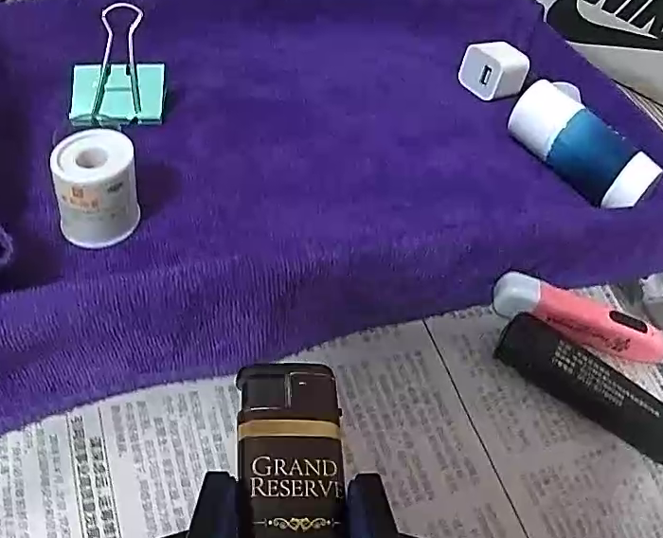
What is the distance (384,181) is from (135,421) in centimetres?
14.1

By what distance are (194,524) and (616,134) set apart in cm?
25.2

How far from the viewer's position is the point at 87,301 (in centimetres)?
14.1

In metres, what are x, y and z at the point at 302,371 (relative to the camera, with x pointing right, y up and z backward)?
(-0.006, -0.023, -0.130)

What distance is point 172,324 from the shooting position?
154 millimetres

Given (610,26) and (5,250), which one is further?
(610,26)

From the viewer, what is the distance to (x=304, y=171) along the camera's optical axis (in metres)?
0.238

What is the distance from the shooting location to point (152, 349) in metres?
0.158

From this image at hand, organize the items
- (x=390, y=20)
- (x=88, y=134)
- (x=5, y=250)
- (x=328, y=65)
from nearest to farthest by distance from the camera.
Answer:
(x=5, y=250)
(x=88, y=134)
(x=328, y=65)
(x=390, y=20)

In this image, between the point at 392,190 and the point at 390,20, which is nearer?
the point at 392,190

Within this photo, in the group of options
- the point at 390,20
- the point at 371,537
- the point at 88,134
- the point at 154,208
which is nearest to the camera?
the point at 371,537

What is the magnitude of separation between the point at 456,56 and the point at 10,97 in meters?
0.252

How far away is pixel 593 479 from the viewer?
173mm

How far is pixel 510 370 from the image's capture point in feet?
0.645

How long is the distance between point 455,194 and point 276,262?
0.116 meters

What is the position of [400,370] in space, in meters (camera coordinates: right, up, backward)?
(0.023, -0.033, -0.188)

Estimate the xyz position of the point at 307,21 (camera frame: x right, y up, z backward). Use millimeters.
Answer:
(-12, 143, -314)

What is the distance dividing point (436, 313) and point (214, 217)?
88 mm

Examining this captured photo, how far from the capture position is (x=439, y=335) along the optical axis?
0.200 metres

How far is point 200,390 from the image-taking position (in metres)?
0.170

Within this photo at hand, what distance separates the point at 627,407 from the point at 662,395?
3.7 cm

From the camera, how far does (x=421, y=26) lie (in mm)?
339

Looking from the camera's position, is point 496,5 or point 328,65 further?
point 496,5
